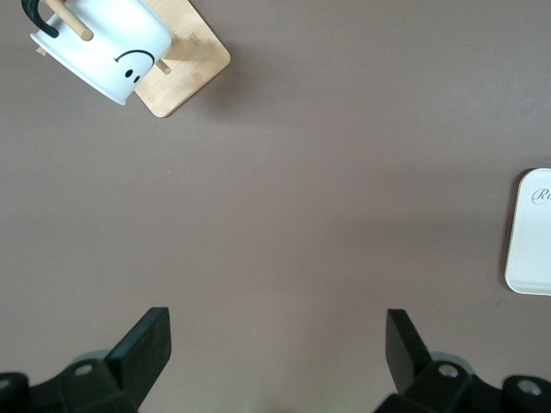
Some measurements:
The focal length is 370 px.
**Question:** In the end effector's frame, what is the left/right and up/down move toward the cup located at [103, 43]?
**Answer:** Aligning the claw with the cup located at [103, 43] in the gripper's frame takes 17 centimetres to the left and 18 centimetres up.

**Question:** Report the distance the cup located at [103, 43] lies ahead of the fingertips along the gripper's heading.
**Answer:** Close to 17 centimetres.

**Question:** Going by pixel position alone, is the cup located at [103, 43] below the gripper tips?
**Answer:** No.

